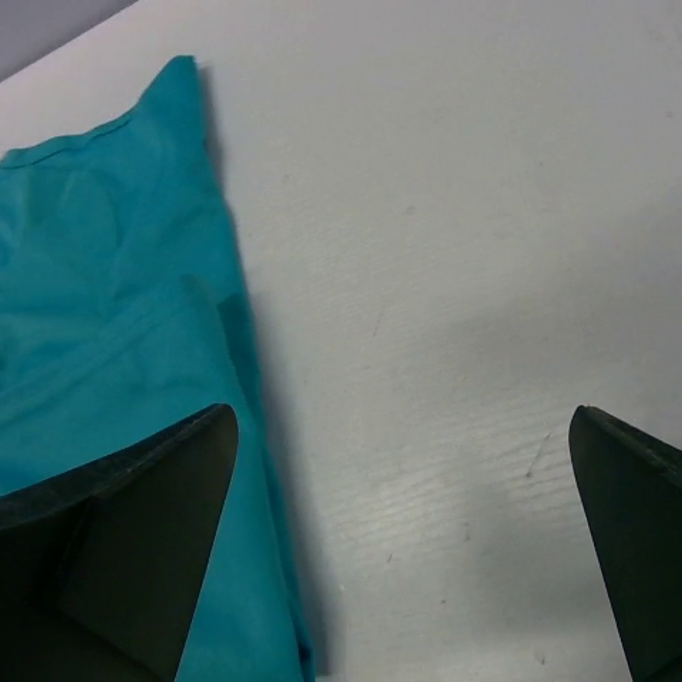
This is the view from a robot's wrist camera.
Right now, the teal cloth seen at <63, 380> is 230 millimeters from the gripper tips.
